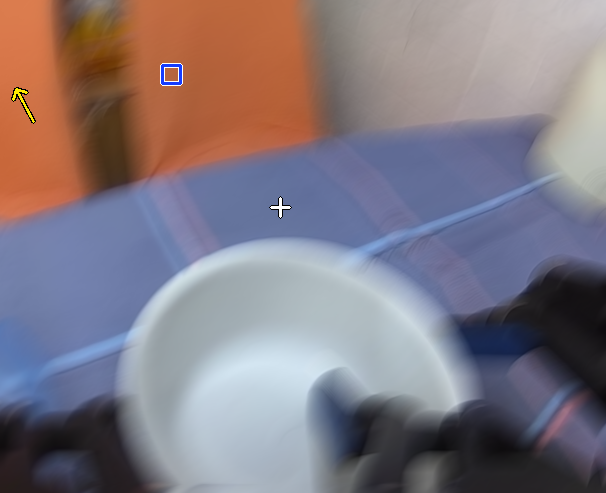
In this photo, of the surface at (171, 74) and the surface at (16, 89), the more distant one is the surface at (171, 74).
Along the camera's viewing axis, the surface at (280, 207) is 281 millimeters out.
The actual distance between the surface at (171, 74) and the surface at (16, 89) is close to 262 millimeters.
